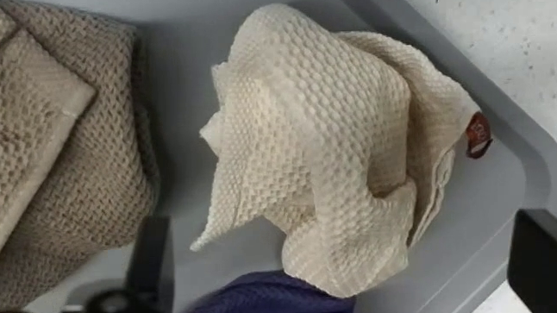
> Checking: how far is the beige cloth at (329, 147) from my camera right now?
0.280 metres
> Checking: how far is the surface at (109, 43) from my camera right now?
0.294 metres
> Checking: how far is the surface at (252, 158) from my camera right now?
0.321 metres
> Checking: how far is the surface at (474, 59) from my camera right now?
0.382 metres
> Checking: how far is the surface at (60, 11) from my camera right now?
0.306 metres
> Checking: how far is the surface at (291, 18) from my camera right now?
0.306 metres
